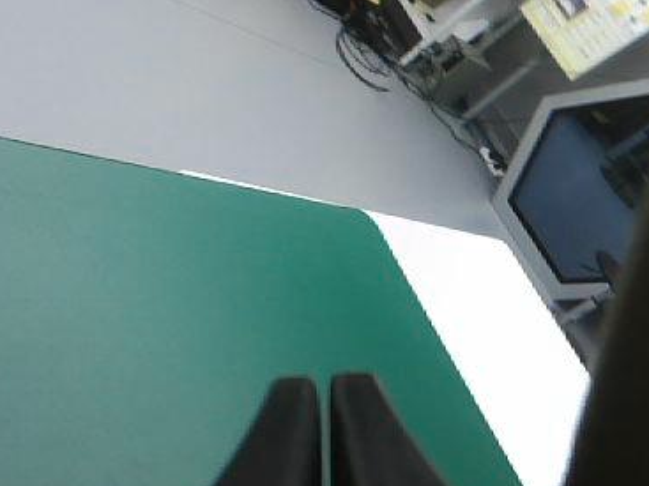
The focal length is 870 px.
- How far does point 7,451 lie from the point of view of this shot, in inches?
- 20.1 inches
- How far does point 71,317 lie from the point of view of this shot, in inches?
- 24.1 inches
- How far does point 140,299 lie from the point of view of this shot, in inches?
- 26.8 inches
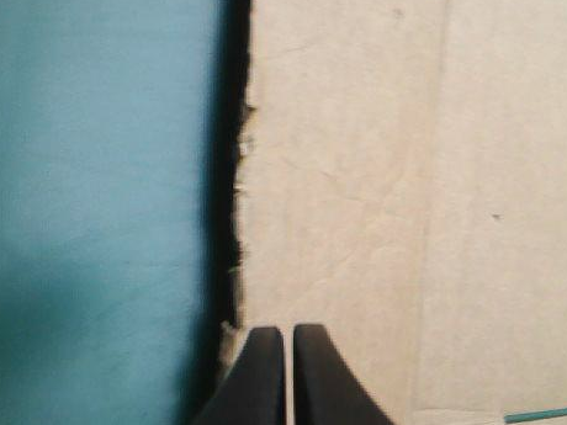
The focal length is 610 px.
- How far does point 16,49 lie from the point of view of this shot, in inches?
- 7.1 inches
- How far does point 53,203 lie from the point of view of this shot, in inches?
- 7.3 inches
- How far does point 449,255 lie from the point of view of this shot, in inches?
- 10.8 inches
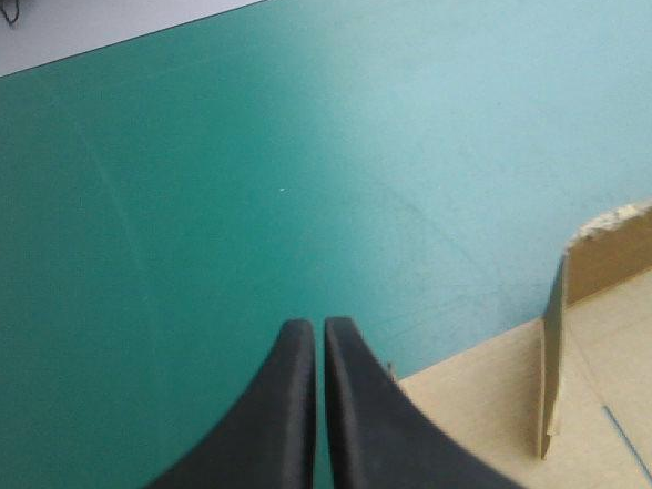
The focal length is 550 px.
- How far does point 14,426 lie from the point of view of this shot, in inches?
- 15.2 inches
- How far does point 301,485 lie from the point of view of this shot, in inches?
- 2.8 inches
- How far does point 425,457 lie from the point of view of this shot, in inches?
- 2.7 inches
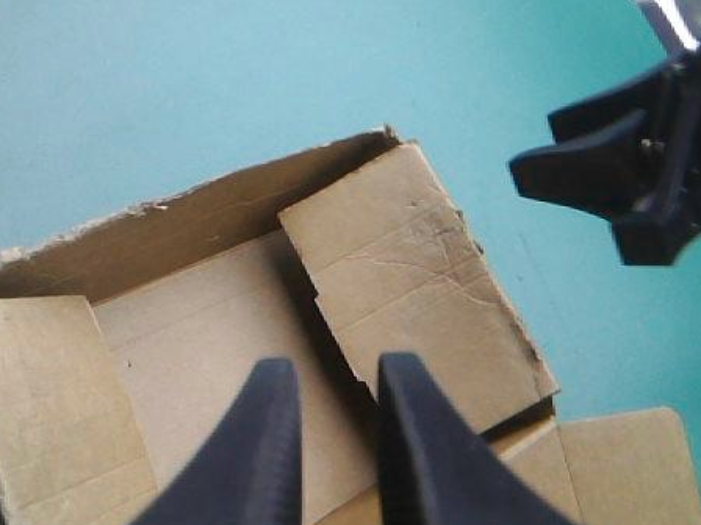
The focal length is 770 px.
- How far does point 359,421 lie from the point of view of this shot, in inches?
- 20.3 inches
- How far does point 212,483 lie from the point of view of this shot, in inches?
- 3.3 inches
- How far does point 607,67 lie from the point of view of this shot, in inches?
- 30.8 inches
